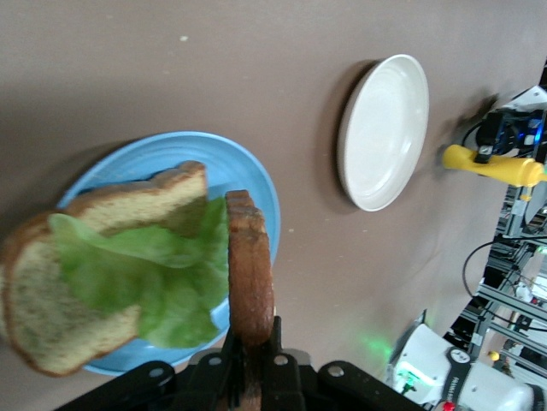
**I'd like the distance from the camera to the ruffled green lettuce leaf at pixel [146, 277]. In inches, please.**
8.9 in

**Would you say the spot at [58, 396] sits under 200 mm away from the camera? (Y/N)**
N

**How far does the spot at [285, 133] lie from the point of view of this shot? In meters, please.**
0.341 m

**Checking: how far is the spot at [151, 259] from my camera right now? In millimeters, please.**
221 mm

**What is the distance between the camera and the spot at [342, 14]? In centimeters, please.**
34.7 cm

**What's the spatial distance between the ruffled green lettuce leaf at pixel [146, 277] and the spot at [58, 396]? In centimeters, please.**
13.0 cm

